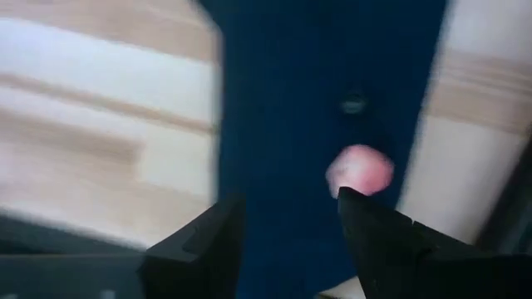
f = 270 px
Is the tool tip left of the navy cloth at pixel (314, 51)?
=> yes
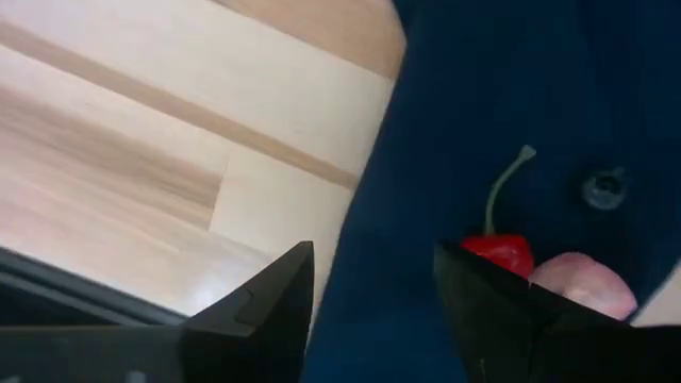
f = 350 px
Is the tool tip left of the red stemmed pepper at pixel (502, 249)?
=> yes
